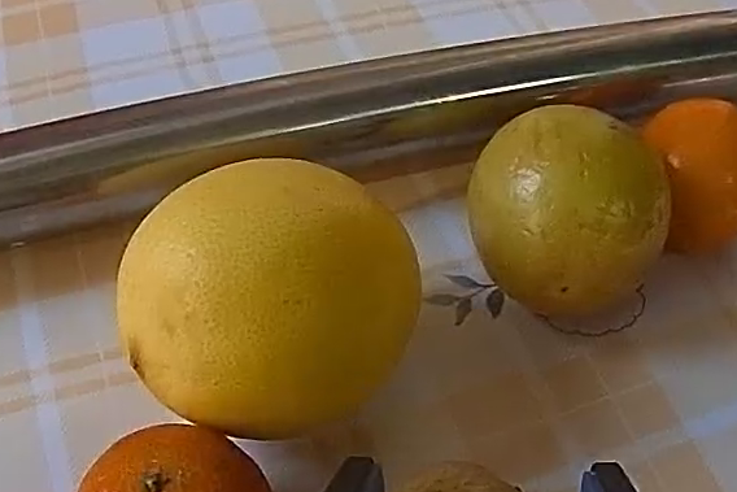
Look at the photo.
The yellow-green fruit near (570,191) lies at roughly 20.5 centimeters from the camera.
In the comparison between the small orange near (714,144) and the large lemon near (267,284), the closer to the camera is the large lemon.
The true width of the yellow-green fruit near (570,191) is 4.5 centimeters.
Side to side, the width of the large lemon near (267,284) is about 5.5 centimeters.
